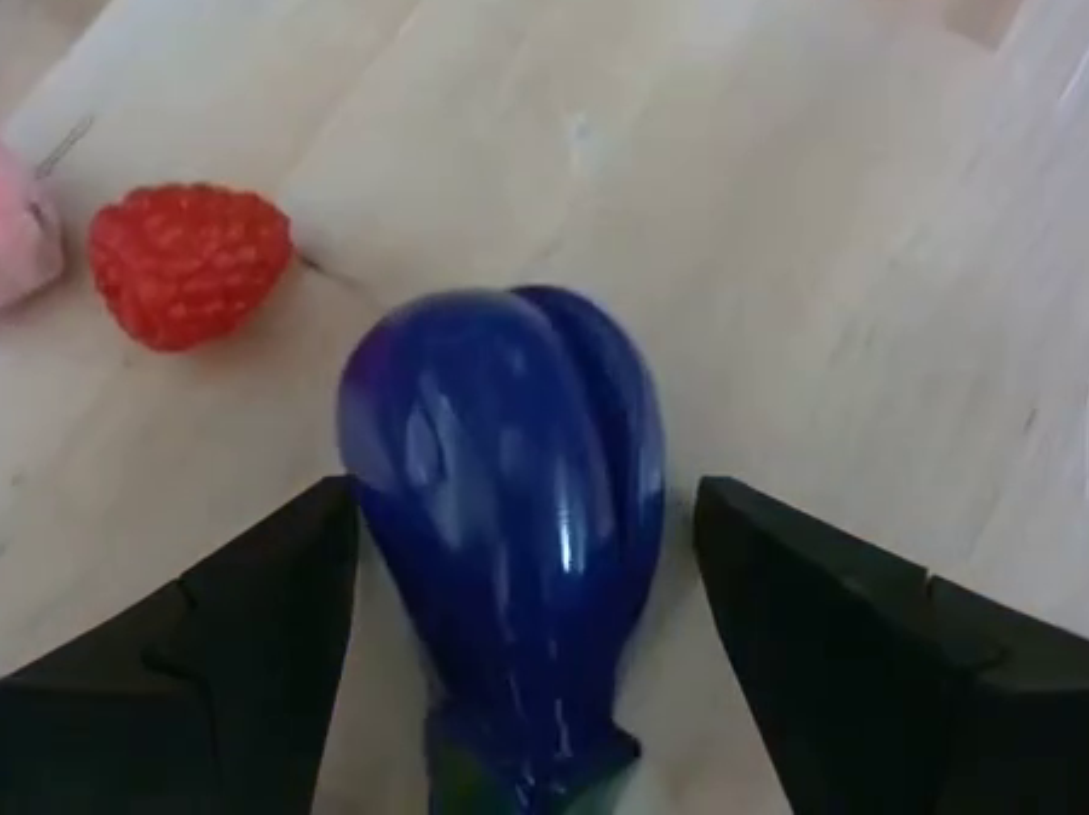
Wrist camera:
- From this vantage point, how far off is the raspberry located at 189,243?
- 4.1 inches
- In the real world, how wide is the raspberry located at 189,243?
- 1.0 inches
